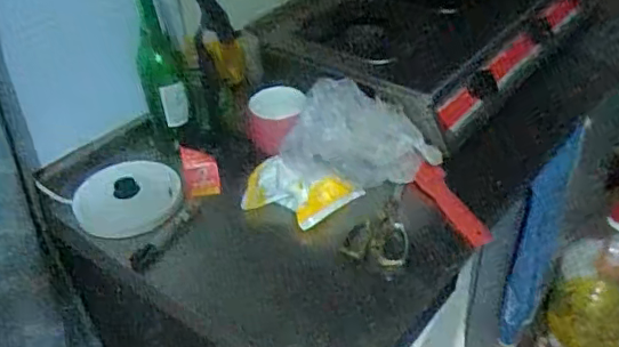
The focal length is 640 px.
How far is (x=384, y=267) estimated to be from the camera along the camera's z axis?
2.896 feet

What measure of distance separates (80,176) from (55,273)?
0.491ft

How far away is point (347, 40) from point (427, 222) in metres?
0.370

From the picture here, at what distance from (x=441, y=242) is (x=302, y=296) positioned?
208 millimetres

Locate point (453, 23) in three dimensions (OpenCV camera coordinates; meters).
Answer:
(0.237, -0.246, 1.050)

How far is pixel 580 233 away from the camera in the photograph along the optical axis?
3.344ft

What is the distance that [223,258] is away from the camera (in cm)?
90.8

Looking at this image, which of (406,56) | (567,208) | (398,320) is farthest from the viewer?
(406,56)

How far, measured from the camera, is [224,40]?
3.135ft

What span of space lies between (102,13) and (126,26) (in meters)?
0.068

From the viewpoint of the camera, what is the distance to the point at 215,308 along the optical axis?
91.1 centimetres

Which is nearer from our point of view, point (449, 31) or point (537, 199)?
point (537, 199)

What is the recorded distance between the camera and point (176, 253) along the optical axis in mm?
905

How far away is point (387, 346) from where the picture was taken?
899 mm

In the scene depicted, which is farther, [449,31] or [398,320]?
[449,31]

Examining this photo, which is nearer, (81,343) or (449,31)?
(81,343)

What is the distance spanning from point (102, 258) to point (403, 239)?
1.384ft

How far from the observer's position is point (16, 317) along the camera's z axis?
0.926m

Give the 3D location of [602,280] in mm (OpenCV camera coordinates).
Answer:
(503, 183, 1099)

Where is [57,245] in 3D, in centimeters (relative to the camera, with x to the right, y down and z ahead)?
(-36.3, 10.5, 92.4)

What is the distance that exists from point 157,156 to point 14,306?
0.299 m

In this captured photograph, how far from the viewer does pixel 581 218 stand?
101.9 centimetres

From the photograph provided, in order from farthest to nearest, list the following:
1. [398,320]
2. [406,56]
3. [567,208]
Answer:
[406,56]
[567,208]
[398,320]
